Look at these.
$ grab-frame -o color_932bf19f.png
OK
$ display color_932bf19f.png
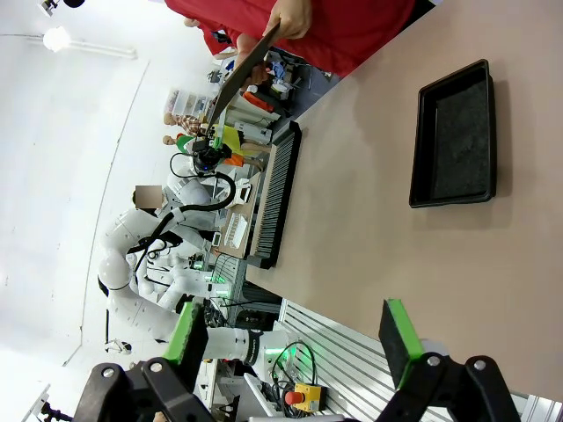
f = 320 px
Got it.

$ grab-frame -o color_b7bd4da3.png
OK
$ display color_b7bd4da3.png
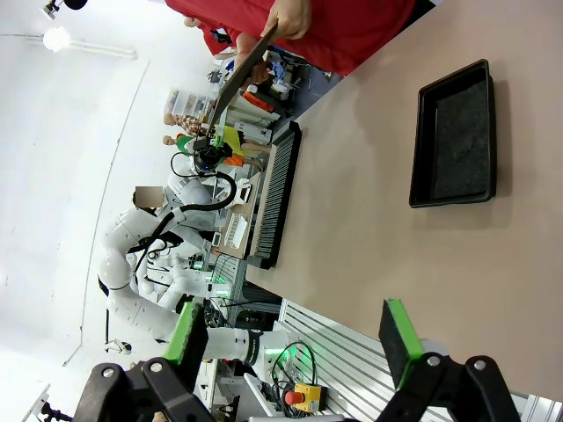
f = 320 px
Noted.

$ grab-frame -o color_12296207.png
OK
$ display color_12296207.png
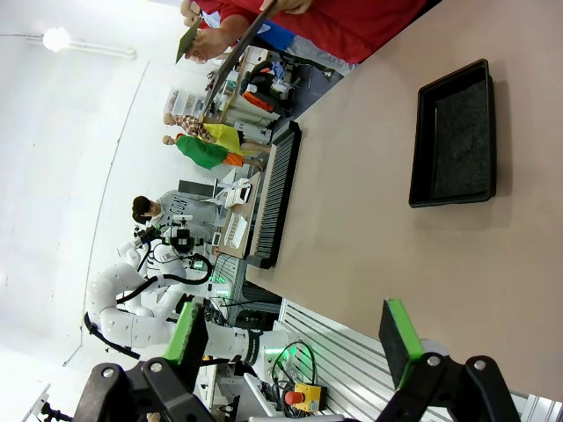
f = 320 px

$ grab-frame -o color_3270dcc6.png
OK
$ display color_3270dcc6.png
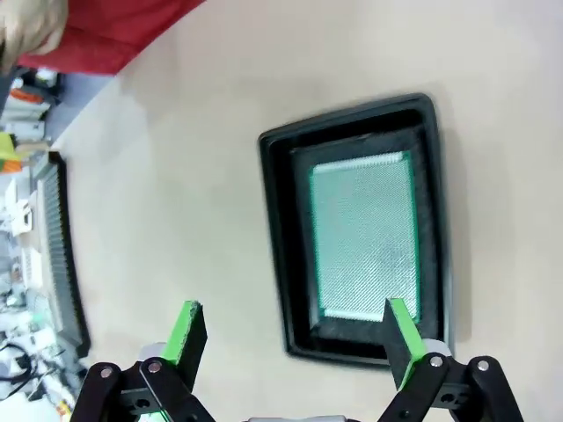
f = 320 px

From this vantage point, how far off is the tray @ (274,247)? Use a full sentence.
From where the picture was taken, the tray @ (274,247) is about 0.249 meters away.

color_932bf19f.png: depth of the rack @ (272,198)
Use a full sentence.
The range from the camera to the rack @ (272,198) is 1.082 meters.

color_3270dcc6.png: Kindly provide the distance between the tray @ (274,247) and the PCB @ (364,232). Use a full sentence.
The Euclidean distance from the tray @ (274,247) to the PCB @ (364,232) measures 0.073 meters.

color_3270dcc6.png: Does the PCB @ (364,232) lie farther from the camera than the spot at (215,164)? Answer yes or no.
no

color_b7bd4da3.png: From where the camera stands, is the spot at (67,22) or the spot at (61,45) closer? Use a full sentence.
Of the two, the spot at (67,22) and the spot at (61,45), the one nearest the camera is the spot at (61,45).

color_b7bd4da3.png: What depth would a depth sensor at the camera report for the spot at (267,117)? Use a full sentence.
The depth at the spot at (267,117) is 5.149 meters.

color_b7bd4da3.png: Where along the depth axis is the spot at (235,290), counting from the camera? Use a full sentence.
Looking through the camera, the spot at (235,290) is about 2.126 meters away.

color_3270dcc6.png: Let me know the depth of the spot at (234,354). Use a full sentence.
The estimated depth of the spot at (234,354) from the camera is 0.331 meters.

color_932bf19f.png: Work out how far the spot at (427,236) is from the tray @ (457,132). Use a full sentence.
From the spot at (427,236) to the tray @ (457,132) it is 0.152 meters.

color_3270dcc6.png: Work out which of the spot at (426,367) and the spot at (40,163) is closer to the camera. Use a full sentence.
Between the spot at (40,163) and the spot at (426,367), the nearer to the camera turns out to be the spot at (426,367).

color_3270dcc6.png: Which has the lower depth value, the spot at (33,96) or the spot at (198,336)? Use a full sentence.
Of the spot at (198,336) and the spot at (33,96), the one nearer the lens is the spot at (198,336).

